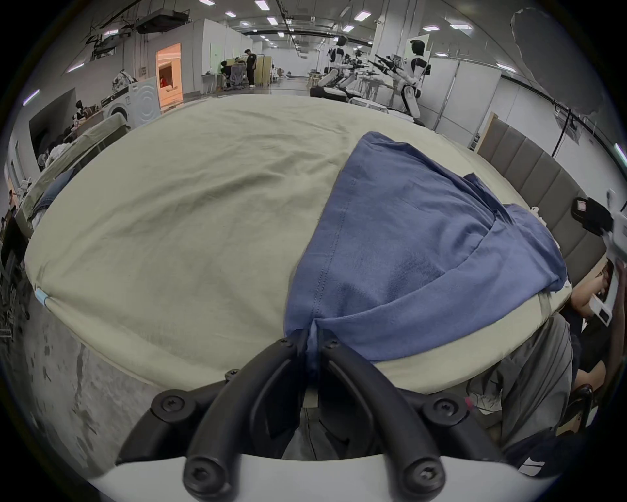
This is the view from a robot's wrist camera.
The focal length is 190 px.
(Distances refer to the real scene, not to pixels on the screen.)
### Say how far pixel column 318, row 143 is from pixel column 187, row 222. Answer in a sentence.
My estimate is 23 centimetres.

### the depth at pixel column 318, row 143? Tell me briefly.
Roughly 27 centimetres from the viewpoint.

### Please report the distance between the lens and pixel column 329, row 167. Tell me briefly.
Around 23 centimetres.

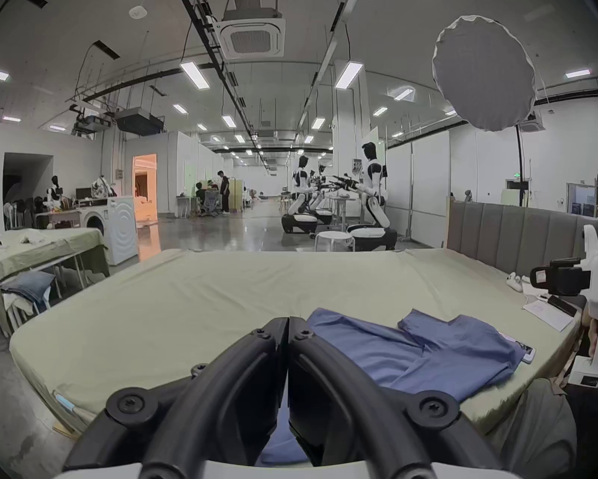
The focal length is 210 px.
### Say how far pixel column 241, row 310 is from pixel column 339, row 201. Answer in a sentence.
My estimate is 435 centimetres.

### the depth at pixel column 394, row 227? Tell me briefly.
Roughly 414 centimetres from the viewpoint.

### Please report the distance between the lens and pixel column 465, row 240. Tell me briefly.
Around 113 centimetres.

